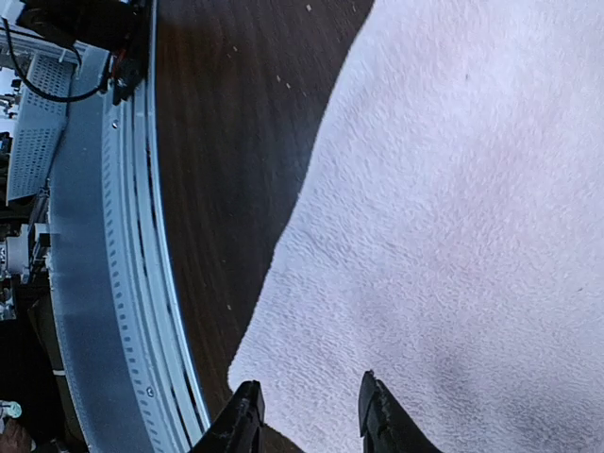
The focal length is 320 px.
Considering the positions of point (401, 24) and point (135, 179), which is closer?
point (401, 24)

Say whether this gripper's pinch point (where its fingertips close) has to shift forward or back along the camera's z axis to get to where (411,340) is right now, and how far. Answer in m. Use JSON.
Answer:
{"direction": "forward", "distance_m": 0.029}

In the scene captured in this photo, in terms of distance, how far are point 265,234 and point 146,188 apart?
0.477 ft

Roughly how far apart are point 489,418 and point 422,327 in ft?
0.165

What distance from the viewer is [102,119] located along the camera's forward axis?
0.338 m

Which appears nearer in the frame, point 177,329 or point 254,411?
point 254,411

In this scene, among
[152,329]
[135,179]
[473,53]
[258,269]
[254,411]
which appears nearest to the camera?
[254,411]

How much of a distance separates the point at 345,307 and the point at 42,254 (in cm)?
73.0

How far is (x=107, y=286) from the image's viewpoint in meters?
0.300

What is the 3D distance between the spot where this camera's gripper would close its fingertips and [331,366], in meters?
0.050

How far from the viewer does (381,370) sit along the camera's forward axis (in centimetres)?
12.6

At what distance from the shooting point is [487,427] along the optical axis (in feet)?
0.320

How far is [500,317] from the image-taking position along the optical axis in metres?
0.101

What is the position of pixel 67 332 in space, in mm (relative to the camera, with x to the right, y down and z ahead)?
(-432, 195, 443)

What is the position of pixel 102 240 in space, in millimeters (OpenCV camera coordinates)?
(-230, 17, 310)

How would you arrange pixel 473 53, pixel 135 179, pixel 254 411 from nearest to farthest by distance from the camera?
pixel 254 411, pixel 473 53, pixel 135 179

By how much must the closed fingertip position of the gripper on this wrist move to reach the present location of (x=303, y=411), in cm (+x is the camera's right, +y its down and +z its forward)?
(-0.3, 3.9, 5.0)

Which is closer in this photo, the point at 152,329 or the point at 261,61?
the point at 261,61

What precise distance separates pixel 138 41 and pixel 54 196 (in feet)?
1.373

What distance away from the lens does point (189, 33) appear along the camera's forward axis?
0.231 m

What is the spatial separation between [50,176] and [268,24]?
67.3cm

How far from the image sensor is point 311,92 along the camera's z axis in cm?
15.4

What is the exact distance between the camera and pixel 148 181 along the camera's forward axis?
0.817 feet

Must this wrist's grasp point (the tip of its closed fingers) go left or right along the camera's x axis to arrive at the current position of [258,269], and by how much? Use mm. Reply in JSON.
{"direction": "left", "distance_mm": 28}

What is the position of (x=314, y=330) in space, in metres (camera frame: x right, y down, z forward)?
(0.004, 0.050, 0.146)

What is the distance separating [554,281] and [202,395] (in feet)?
0.738

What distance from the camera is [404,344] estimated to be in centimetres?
12.3
